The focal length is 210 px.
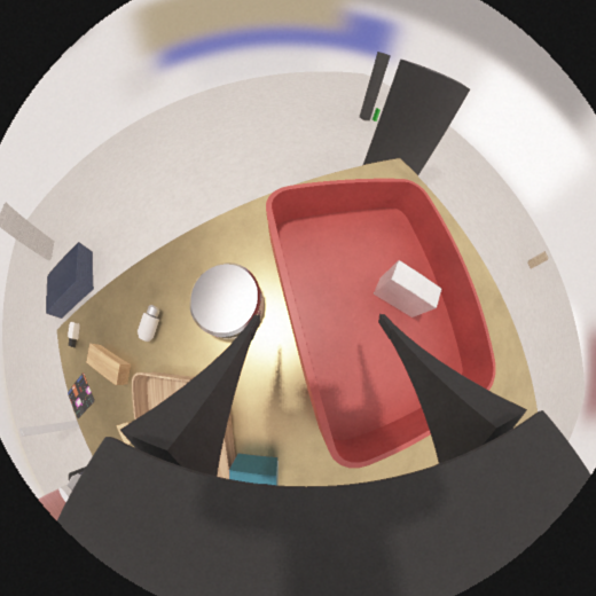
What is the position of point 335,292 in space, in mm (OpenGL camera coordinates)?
(46, 6, -258)

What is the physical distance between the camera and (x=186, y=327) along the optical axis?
0.792ft

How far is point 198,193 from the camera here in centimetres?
144.0

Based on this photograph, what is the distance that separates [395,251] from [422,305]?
10.1 centimetres

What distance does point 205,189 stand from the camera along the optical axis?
1451 millimetres

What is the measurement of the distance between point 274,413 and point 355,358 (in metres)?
0.116

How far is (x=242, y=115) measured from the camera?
1829mm

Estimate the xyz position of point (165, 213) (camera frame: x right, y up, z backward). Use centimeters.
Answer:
(-107.9, 66.8, -138.1)

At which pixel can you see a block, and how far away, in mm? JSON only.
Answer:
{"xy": [255, 469], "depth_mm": 167}

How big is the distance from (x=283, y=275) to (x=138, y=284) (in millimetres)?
234

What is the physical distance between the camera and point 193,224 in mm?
1356

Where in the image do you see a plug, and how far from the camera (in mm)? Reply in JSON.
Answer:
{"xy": [148, 323], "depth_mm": 218}

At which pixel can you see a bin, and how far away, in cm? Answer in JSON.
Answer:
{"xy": [344, 307], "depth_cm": 25.3}

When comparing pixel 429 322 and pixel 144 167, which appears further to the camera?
pixel 144 167

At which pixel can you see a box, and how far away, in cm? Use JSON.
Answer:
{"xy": [407, 290], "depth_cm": 20.6}

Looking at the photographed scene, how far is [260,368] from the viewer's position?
233 millimetres

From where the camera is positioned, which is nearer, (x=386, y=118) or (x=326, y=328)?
(x=326, y=328)

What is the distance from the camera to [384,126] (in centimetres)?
65.3

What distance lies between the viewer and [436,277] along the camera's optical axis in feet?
0.881

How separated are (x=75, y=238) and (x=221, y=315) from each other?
2.684 metres

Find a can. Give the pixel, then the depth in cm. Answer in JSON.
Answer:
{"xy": [225, 299], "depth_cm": 21.7}

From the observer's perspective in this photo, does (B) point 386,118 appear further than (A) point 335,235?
Yes
